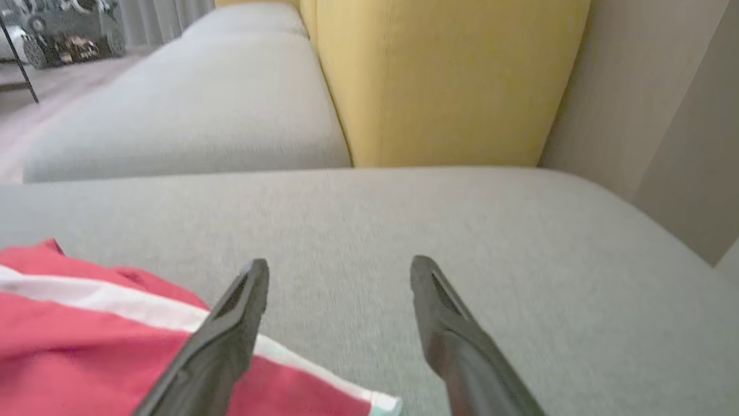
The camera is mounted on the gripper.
<question>Which one is farther, camera-wise: pixel x=447, y=75 or pixel x=295, y=329? Answer in a sentence.</question>
<answer>Pixel x=447, y=75 is further.</answer>
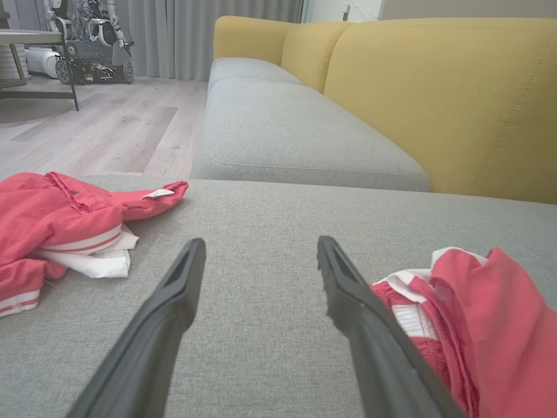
<question>Which one is farther, camera-wise: pixel x=404, y=57 or pixel x=510, y=72? Answer in a sentence.</question>
<answer>Pixel x=404, y=57 is further.</answer>
